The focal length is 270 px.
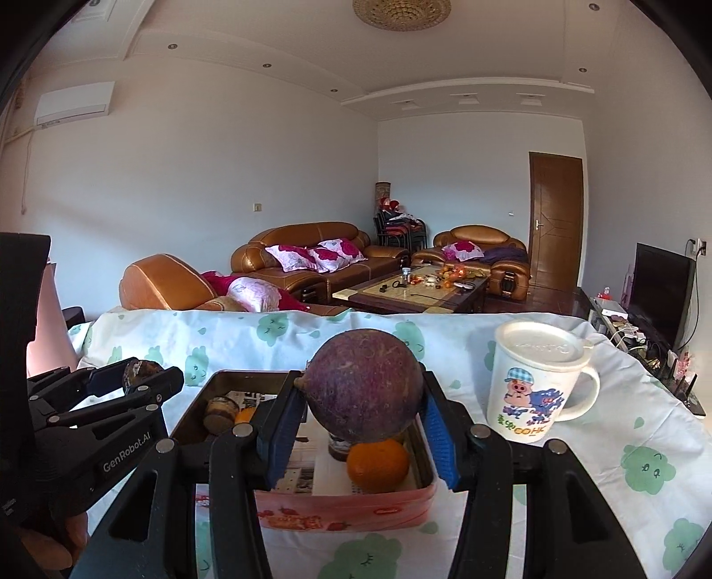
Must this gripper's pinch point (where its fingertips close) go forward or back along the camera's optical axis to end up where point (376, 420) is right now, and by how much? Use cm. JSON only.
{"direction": "back", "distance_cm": 3.8}

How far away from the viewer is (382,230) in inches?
165.04

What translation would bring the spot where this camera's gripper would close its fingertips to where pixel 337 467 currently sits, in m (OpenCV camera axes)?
(-0.019, 0.098, 0.071)

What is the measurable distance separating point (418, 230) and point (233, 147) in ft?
9.751

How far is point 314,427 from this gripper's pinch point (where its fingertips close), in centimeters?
15.2

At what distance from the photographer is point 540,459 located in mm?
61

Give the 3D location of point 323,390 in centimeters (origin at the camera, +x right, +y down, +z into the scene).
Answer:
(-1.3, 3.0, 9.5)

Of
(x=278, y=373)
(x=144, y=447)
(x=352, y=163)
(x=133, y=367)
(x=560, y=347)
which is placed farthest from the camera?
(x=352, y=163)

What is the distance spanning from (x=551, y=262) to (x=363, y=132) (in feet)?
12.396

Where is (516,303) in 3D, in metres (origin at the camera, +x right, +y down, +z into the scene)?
(1.916, -0.040, 2.953)

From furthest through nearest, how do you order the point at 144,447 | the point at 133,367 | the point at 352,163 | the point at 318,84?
the point at 352,163 > the point at 318,84 > the point at 133,367 > the point at 144,447

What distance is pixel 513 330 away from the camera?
0.788 feet

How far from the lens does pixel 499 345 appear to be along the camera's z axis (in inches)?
8.30

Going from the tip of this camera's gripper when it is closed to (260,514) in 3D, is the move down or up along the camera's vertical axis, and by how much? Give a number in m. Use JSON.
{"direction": "down", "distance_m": 0.100}

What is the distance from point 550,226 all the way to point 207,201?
4.580 metres

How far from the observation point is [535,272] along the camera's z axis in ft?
12.037

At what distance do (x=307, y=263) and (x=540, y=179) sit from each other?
12.150 feet

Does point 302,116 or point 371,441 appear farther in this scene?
point 302,116

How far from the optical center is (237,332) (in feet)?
1.133

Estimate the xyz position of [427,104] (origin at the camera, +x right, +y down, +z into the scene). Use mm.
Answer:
(1072, -3198, 3359)

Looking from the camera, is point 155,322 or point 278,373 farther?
point 155,322

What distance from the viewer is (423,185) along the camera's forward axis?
4213 millimetres

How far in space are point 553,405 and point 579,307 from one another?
385.3cm

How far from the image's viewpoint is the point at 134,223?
1.669m

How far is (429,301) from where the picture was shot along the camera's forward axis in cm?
162.7

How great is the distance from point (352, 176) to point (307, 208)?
116.3cm

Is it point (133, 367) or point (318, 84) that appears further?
point (318, 84)
